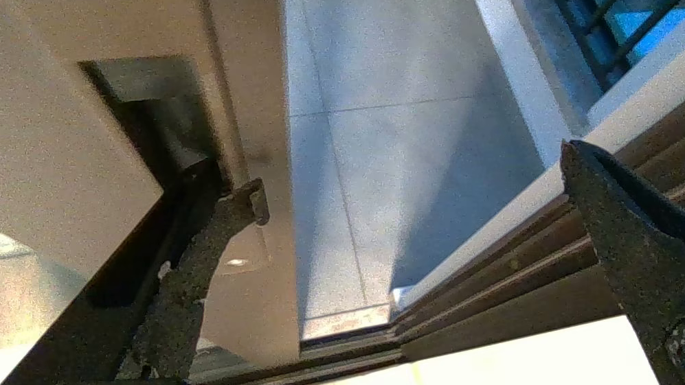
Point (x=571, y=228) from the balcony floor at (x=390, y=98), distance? 110.8 cm
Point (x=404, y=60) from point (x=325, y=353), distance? 96.9 cm
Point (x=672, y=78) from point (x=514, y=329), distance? 37.7 cm
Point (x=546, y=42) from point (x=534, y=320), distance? 97.7 cm
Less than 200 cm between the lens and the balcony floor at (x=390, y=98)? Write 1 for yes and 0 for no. 1
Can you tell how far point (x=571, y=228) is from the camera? 38.1 cm
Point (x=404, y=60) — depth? 149.1 cm
